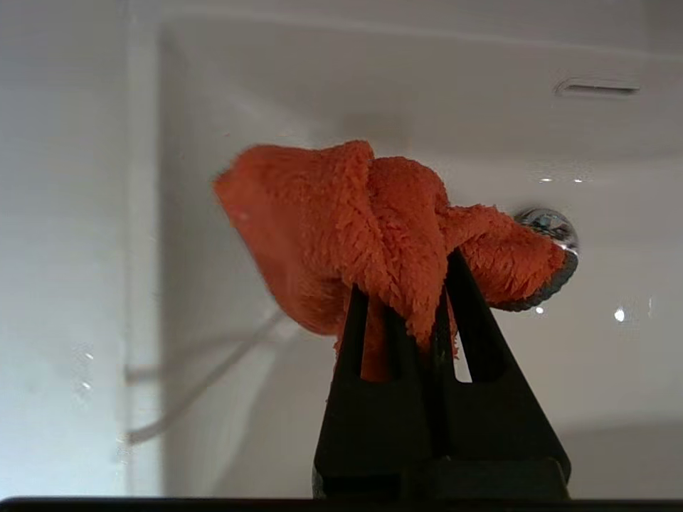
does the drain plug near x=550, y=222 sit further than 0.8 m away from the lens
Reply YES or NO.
NO
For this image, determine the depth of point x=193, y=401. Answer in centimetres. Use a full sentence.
Seen from the camera, point x=193, y=401 lies at a depth of 27.0 cm.
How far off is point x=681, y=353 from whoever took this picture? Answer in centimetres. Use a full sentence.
From the lens, point x=681, y=353 is about 40.6 cm away.
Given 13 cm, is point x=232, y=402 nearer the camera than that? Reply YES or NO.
NO
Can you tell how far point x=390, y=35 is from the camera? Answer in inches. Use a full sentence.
From the viewpoint of this photo, point x=390, y=35 is 11.7 in away.
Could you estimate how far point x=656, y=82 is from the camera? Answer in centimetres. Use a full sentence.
From the viewpoint of this photo, point x=656, y=82 is 34.7 cm away.
